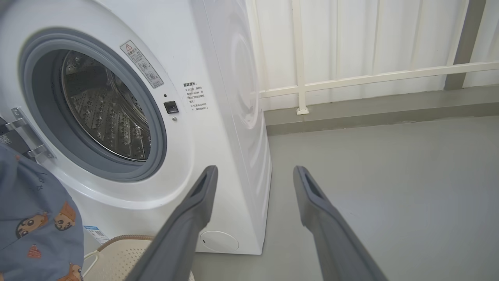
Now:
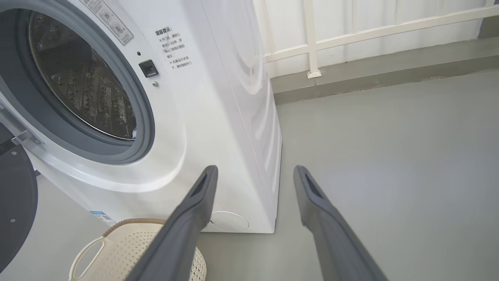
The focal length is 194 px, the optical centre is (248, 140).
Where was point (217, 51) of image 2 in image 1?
[226, 98]
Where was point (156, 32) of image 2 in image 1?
[184, 84]
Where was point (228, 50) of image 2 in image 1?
[234, 96]
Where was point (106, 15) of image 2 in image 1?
[144, 65]
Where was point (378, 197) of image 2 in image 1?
[354, 225]
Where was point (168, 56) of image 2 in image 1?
[190, 101]
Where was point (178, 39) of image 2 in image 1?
[200, 90]
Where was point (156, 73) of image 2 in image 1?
[176, 111]
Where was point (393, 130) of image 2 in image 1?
[369, 166]
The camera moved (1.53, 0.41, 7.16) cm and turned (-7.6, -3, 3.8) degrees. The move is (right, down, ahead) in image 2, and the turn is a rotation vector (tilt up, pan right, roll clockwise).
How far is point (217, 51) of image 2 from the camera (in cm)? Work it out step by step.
Same point in image 1: (226, 98)
Lens distortion: small
Corrected for the turn = (226, 98) rotated by (7.6, 3, -3.8) degrees = (232, 72)
Parallax in y = 72 − 51 = 21 px
Pixels from centre = 72 − 140 = -68 px
Depth = (focal length × move down − pixels from centre × move ahead) ÷ parallax = (194 × 0.41 − (-68) × 7.16) ÷ 21 = (79.54 − (-486.88)) ÷ 21 = 566.42 ÷ 21 = 27.0 cm
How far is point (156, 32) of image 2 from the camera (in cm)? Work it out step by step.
Same point in image 1: (184, 84)
Lens distortion: small
Corrected for the turn = (184, 84) rotated by (7.6, 3, -3.8) degrees = (188, 60)
Parallax in x = 188 − 156 = 32 px
Pixels from centre = 188 − 248 = -60 px
Depth = (focal length × move right − pixels from centre × move ahead) ÷ parallax = (194 × 1.53 − (-60) × 7.16) ÷ 32 = (296.82 − (-429.6)) ÷ 32 = 726.42 ÷ 32 = 22.7 cm
